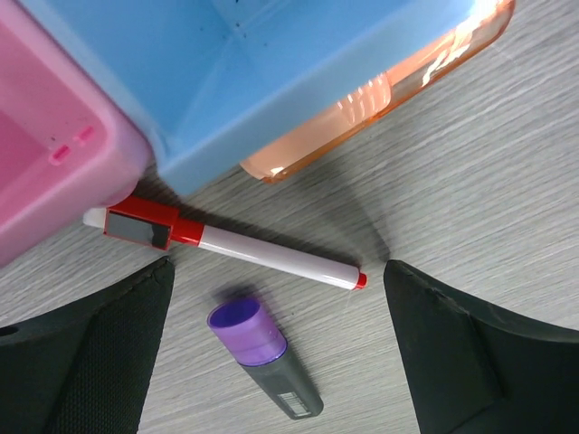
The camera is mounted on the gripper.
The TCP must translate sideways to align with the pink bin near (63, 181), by 2.4 cm to the left.
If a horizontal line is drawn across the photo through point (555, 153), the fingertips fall below it.
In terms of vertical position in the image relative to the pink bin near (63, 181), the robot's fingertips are further down.
